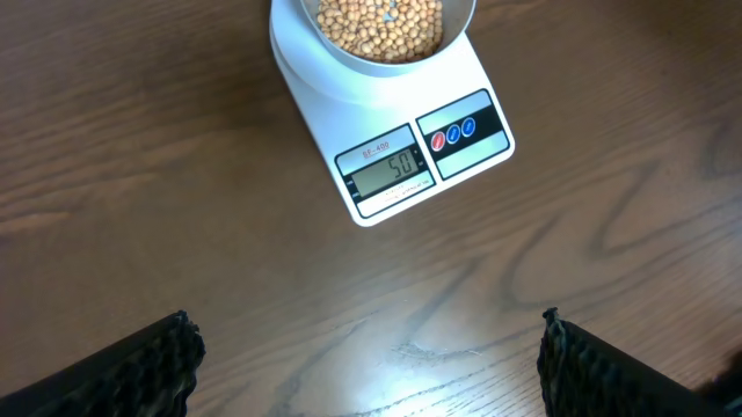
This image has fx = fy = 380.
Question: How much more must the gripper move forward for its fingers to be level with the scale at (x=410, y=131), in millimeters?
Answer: 229 millimeters in the pointing direction.

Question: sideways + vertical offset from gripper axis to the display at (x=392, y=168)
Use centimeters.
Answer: Move 1.4 centimeters to the right and 3.2 centimeters down.

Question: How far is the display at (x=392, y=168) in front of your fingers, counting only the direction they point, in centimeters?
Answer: The display at (x=392, y=168): 21.5 centimeters.

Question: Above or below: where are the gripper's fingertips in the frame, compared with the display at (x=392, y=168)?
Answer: In the frame, the gripper's fingertips are below the display at (x=392, y=168).

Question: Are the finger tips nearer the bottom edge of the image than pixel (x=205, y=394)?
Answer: No.

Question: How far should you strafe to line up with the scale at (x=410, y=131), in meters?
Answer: Around 0.029 meters to the right.

